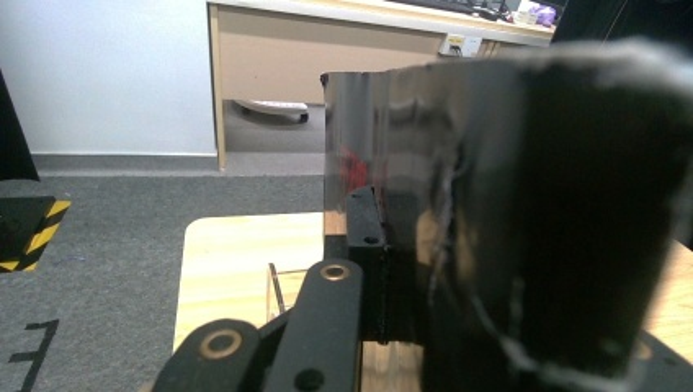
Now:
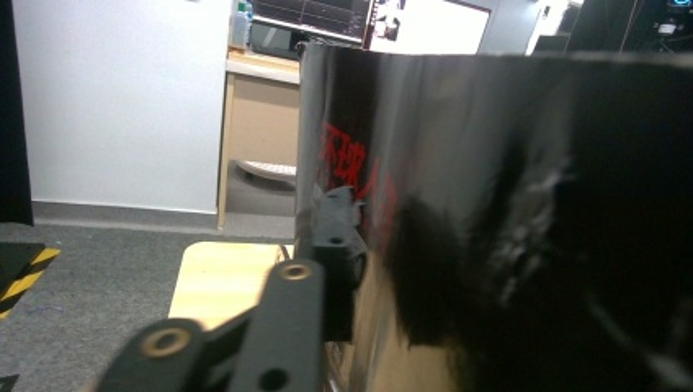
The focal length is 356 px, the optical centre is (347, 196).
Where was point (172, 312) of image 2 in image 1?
[181, 297]
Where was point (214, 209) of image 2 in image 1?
[214, 151]
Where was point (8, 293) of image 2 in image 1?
[32, 246]
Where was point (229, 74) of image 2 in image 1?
[211, 5]
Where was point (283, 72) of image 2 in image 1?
[269, 1]
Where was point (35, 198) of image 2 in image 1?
[34, 151]
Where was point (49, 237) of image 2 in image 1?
[57, 189]
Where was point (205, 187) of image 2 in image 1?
[201, 129]
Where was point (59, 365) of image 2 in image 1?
[92, 309]
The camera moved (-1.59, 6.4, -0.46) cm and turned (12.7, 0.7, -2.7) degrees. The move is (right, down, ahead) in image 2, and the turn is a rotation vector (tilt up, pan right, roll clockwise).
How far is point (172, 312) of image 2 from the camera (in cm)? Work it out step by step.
In image 1: (181, 297)
Lens distortion: small
Corrected for the turn = (181, 297) rotated by (-12.7, -0.7, 2.7) degrees = (153, 381)
Shift in y = 381 - 312 = 69 px
Pixels from centre = 381 - 196 = 185 px
Depth = (focal length · move down - pixels from centre · move ahead) / shift = (356 · 6.4 - 185 · (-0.46)) / 69 = (2278.4 - (-85.1)) / 69 = 2363.5 / 69 = 34.3 cm
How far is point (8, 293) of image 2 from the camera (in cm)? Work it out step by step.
In image 1: (32, 246)
Lens distortion: small
Corrected for the turn = (32, 246) rotated by (-12.7, -0.7, 2.7) degrees = (3, 315)
Shift in y = 315 - 293 = 22 px
Pixels from centre = 315 - 196 = 119 px
Depth = (focal length · move down - pixels from centre · move ahead) / shift = (356 · 6.4 - 119 · (-0.46)) / 22 = (2278.4 - (-54.74)) / 22 = 2333.14 / 22 = 106.1 cm
